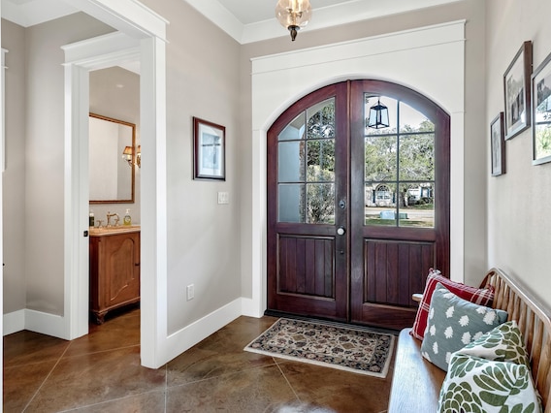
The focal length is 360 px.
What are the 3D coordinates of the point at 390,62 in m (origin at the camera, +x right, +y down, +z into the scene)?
(0.95, -1.19, 2.94)

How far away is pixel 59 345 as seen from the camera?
285 cm

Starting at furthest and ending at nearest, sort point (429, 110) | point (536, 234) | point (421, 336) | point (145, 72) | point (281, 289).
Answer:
point (281, 289) → point (429, 110) → point (145, 72) → point (421, 336) → point (536, 234)

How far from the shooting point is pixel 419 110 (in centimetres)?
296

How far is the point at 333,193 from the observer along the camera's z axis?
3272 millimetres

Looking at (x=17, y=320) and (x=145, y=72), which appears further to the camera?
(x=17, y=320)

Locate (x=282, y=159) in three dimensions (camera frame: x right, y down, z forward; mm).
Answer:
(72, -459, 3477)

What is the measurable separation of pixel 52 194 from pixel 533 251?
3384mm

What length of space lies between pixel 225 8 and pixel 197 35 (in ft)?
1.50

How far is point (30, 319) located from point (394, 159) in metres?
3.48

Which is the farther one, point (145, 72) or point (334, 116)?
point (334, 116)

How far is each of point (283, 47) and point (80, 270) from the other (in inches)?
105

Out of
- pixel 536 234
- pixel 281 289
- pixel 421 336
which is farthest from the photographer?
pixel 281 289

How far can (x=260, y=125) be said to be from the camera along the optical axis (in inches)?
135

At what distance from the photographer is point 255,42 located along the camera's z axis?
3454 mm

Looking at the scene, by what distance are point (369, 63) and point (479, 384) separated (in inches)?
103

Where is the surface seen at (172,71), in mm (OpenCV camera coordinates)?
(-751, -986, 2607)

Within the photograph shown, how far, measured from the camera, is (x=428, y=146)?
116 inches

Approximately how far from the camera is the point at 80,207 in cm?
301

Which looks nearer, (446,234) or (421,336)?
(421,336)

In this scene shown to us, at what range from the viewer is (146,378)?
234 cm

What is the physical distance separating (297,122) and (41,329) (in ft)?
9.61

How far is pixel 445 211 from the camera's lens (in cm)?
287
